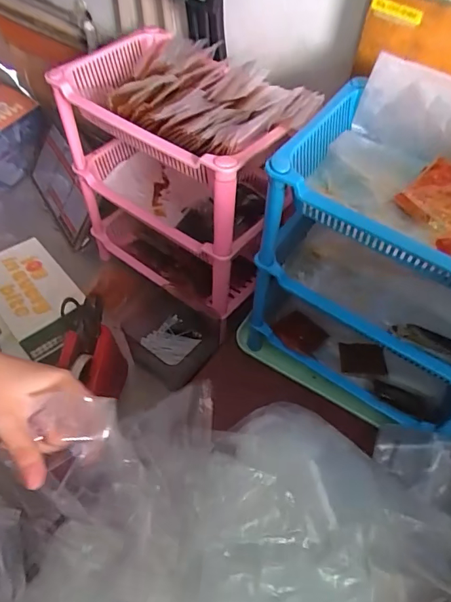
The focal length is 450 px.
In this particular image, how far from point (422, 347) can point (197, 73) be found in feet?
1.425

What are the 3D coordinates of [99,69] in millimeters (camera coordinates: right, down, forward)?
(-175, -322, 629)

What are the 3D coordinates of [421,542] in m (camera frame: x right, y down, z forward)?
(0.205, 0.253, 0.472)

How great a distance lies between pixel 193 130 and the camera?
19.89 inches

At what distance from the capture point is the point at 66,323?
24.55 inches

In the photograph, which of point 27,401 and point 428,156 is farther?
point 428,156

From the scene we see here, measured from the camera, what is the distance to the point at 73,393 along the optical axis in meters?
0.334

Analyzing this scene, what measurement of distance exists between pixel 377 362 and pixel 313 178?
0.314 m

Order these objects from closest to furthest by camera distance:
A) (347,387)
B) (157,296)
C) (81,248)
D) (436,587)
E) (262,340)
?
1. (436,587)
2. (347,387)
3. (262,340)
4. (157,296)
5. (81,248)

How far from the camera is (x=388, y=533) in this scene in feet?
1.541

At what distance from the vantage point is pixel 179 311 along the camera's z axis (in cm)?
76.8

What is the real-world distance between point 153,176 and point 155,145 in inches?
9.99

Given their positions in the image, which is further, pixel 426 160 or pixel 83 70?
pixel 83 70

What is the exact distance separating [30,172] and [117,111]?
0.521 meters

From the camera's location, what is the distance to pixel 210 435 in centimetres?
49.9

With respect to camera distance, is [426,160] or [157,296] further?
[157,296]

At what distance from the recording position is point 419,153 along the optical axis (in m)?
0.503

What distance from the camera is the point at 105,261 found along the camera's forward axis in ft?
2.753

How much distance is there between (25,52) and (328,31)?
0.675 meters

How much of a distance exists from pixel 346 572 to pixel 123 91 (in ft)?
1.912

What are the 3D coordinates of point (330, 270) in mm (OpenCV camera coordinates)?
(138, -40, 595)

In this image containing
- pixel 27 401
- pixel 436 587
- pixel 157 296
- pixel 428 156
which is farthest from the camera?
pixel 157 296

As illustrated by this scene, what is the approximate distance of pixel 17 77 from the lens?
913 millimetres
